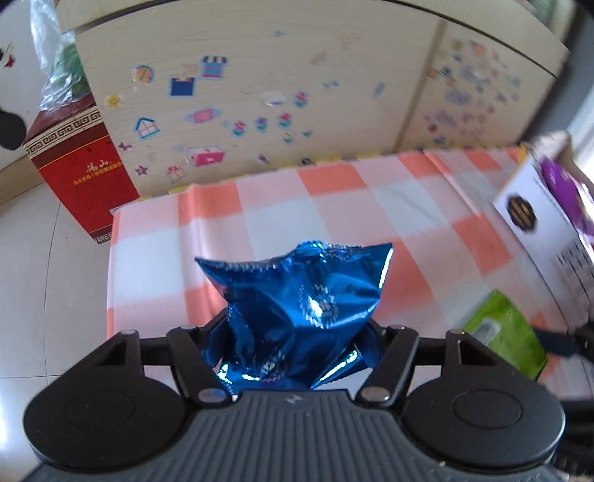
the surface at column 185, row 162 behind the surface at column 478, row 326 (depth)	5cm
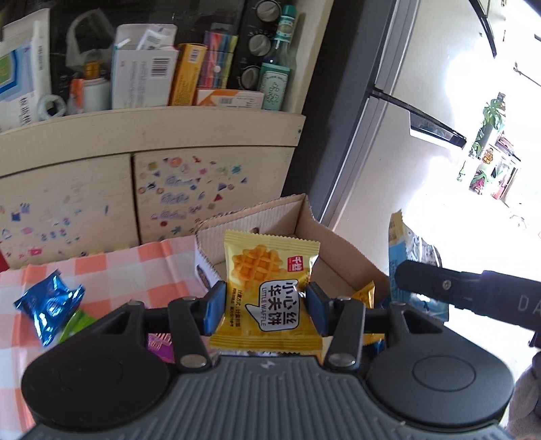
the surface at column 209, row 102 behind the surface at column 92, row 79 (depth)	10cm
